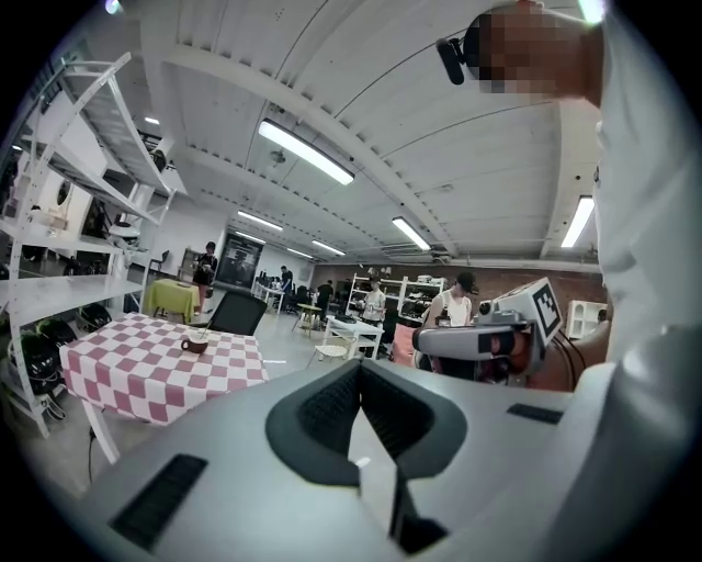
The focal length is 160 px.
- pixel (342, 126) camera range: 1.38 m
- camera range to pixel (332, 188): 2.66 m
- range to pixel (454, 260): 3.59 m
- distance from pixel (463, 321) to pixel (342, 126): 2.28 m
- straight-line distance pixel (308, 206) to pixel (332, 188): 0.88 m
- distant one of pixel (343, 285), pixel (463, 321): pixel (343, 285)
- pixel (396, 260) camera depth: 4.80 m
